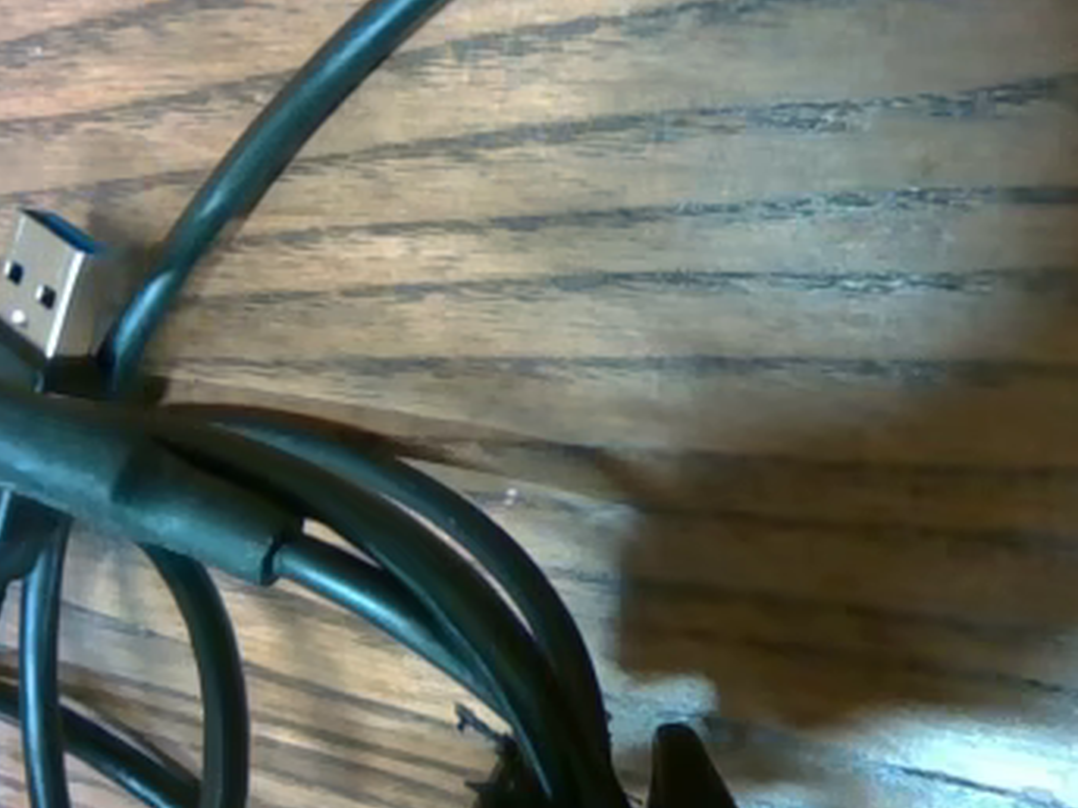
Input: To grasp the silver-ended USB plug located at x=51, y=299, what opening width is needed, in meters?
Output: 0.013 meters.
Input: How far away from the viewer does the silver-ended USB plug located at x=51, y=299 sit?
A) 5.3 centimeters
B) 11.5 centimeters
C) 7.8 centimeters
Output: B
